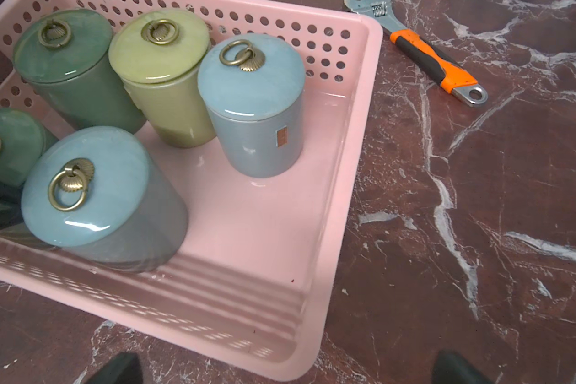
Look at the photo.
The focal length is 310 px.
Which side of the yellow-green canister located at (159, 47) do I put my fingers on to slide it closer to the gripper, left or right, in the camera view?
Left.
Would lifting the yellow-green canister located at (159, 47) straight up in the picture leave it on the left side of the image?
Yes.
